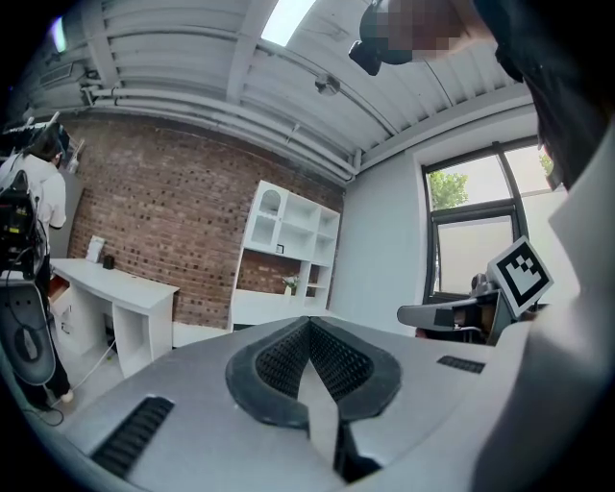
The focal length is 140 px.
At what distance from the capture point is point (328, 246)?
67.79 inches

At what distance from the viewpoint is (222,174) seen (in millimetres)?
1329

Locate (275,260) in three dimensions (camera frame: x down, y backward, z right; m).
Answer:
(0.181, -1.599, -0.377)

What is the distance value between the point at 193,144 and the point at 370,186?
7.214ft

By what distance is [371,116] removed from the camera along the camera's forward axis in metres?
1.258

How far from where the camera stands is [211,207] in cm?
127.8

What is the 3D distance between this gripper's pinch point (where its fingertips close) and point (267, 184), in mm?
1376

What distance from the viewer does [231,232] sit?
137.4cm

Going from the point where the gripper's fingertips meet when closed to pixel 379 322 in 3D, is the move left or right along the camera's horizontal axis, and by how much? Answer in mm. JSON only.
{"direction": "right", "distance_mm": 690}

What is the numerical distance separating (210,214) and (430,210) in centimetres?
227.1

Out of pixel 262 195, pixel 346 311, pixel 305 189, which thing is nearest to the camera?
pixel 262 195

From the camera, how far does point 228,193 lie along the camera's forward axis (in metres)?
1.363

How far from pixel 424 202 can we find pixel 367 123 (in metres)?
1.126

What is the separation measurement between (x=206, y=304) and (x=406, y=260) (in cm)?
197.4

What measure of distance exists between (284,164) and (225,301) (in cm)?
174.8

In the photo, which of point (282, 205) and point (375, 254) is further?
point (375, 254)

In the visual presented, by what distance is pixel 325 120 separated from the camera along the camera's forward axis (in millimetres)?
1413

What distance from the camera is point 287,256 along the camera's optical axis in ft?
4.487

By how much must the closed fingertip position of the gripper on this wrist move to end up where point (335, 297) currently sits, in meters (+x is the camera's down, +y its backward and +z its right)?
(0.650, -1.740, 0.353)

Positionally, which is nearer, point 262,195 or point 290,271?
point 262,195

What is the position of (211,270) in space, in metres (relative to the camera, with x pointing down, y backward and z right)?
(0.252, -1.258, -0.951)

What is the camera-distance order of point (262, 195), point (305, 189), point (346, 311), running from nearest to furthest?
1. point (262, 195)
2. point (346, 311)
3. point (305, 189)

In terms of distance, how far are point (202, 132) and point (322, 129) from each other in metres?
1.457

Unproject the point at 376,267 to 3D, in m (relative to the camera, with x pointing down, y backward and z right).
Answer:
(0.244, -1.458, 0.722)

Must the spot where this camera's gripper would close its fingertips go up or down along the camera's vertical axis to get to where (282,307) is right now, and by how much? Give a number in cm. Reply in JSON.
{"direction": "down", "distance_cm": 55.5}

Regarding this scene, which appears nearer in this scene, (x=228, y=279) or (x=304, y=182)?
(x=228, y=279)

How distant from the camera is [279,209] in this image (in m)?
1.322
